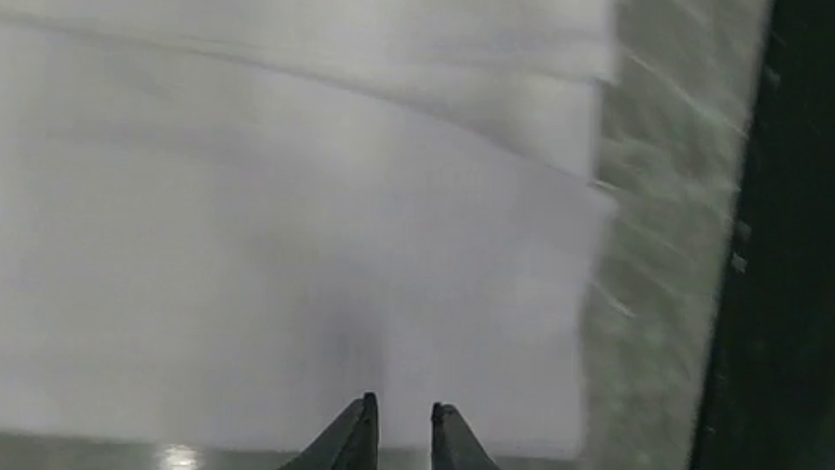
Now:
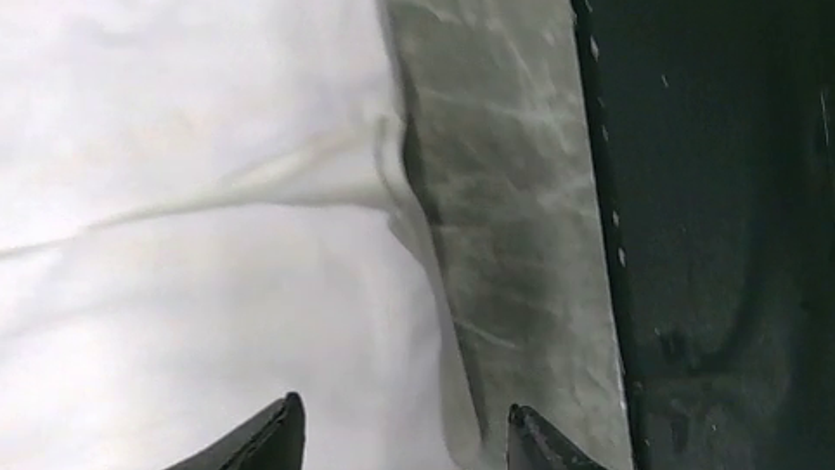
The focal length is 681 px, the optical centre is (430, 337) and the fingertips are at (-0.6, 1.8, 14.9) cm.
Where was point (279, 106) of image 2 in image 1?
[491, 6]
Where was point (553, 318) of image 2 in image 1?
[668, 298]
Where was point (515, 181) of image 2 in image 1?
[673, 163]
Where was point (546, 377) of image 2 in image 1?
[646, 349]
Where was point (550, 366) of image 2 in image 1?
[652, 340]
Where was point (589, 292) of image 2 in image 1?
[704, 284]
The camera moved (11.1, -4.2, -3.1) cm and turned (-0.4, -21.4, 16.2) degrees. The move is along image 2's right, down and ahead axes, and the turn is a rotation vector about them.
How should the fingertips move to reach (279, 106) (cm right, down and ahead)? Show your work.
Same point in image 1: (491, 6)
Lens distortion: small
Without the rotation = (491, 6) rotated by (0.4, 21.4, -16.2) degrees = (656, -70)
Disparity in x = 656 - 279 = 377 px
Pixels from centre = 656 - 430 = 226 px
Depth = (focal length · move right - pixels from centre · move ahead) / disparity = (681 · 11.1 - 226 · (-3.1)) / 377 = (7559.1 - (-700.6)) / 377 = 8259.7 / 377 = 21.9 cm
Right of the camera = (x - centre x) · depth / focal length = (279 - 430) · 21.9 / 681 = -4.9 cm
Down from the camera = (y - centre y) · depth / focal length = (106 - 337) · 21.9 / 681 = -7.4 cm
From the fingertips = (right, down, depth) - fingertips = (-4.9, -7.4, 21.9) - (-0.6, 1.8, 14.9) = (-4.3, -9.2, 7.0) cm
Is that point where the fingertips would close? no
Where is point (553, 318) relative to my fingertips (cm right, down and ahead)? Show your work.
Same point in image 1: (668, 298)
Lens distortion: small
Without the rotation = (668, 298) rotated by (0.4, 21.4, -16.2) degrees = (982, 161)
Disparity in x = 982 - 553 = 429 px
Pixels from centre = 982 - 430 = 552 px
Depth = (focal length · move right - pixels from centre · move ahead) / disparity = (681 · 11.1 - 552 · (-3.1)) / 429 = (7559.1 - (-1711.2)) / 429 = 9270.3 / 429 = 21.6 cm
Right of the camera = (x - centre x) · depth / focal length = (553 - 430) · 21.6 / 681 = 3.9 cm
Down from the camera = (y - centre y) · depth / focal length = (318 - 337) · 21.6 / 681 = -0.6 cm
From the fingertips = (right, down, depth) - fingertips = (3.9, -0.6, 21.6) - (-0.6, 1.8, 14.9) = (4.5, -2.4, 6.7) cm
Is that point where the fingertips would close? no
